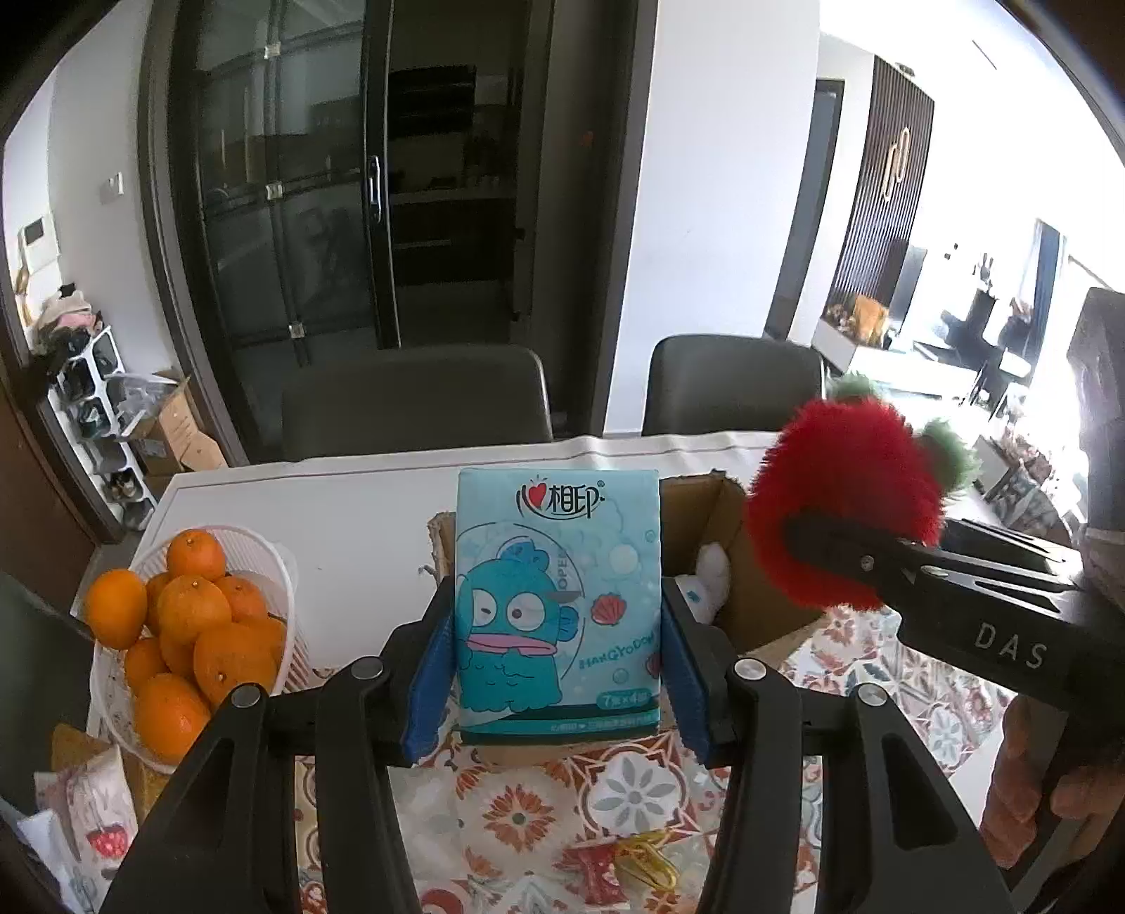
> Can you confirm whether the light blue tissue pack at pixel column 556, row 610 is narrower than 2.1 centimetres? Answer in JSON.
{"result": false}
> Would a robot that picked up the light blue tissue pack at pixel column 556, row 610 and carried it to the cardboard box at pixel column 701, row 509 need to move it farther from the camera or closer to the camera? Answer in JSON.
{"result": "farther"}
